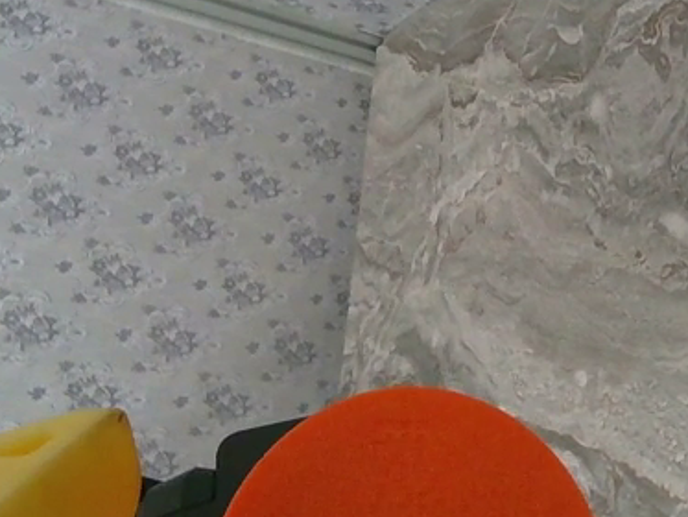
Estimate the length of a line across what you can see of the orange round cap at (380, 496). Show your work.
Actual size ≈ 4.6 cm
Edges: (235, 496), (581, 496)
Apparent size = 581 - 235 = 346 px
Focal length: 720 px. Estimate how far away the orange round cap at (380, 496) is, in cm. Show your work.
Distance = focal length × actual size / apparent size = 720 × 4.6 / 346 = 9.6 cm
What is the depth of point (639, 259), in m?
0.42
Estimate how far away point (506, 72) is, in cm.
58.1
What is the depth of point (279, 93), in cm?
82.4
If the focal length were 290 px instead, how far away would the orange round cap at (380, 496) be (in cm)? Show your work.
Distance = focal length × actual size / apparent size = 290 × 4.6 / 346 = 3.9 cm
